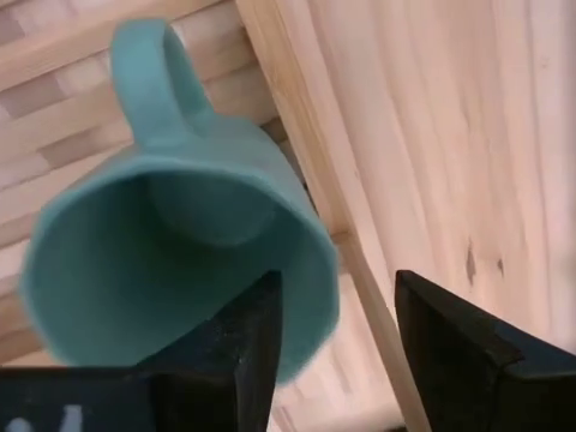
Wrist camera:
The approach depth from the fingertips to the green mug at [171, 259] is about 65 mm.
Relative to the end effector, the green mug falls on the left.
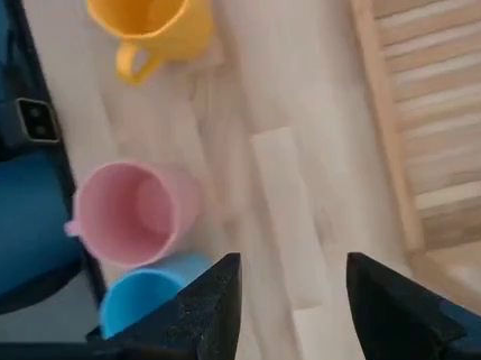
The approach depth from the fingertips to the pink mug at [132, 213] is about 249 mm.
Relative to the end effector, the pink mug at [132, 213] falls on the left.
